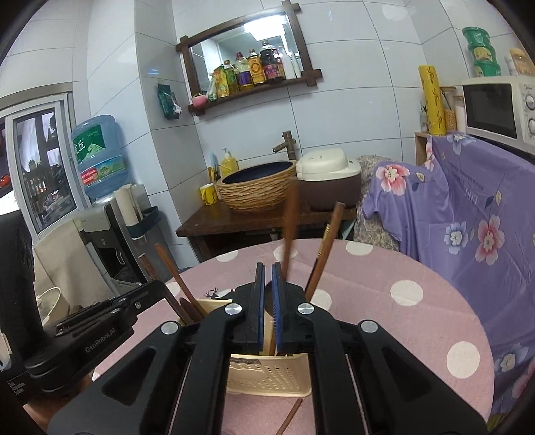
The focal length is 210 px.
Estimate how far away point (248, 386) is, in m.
0.204
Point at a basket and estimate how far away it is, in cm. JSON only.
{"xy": [259, 187], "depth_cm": 76.7}
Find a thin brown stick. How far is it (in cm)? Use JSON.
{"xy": [168, 262], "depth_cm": 21.5}
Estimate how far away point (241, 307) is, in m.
0.080
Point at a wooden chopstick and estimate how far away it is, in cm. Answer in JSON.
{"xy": [326, 247], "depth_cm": 15.9}
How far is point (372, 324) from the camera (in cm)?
6.4
